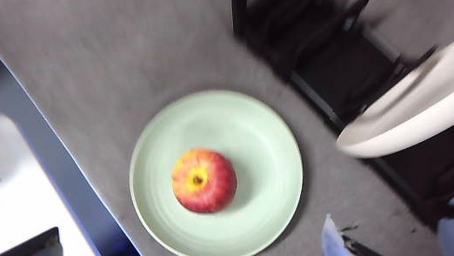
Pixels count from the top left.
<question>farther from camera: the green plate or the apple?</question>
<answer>the green plate</answer>
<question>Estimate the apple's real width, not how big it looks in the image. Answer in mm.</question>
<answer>approx. 68 millimeters</answer>
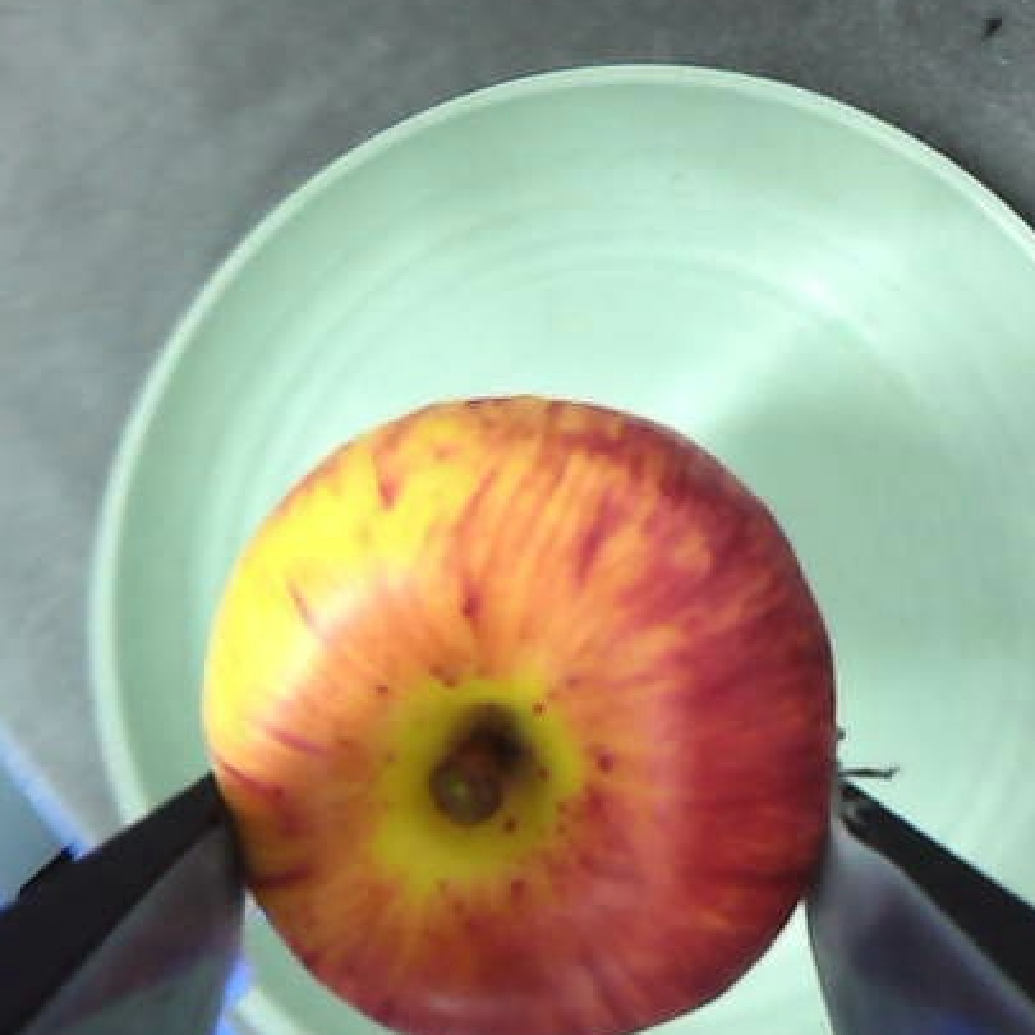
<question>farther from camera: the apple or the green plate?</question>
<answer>the green plate</answer>
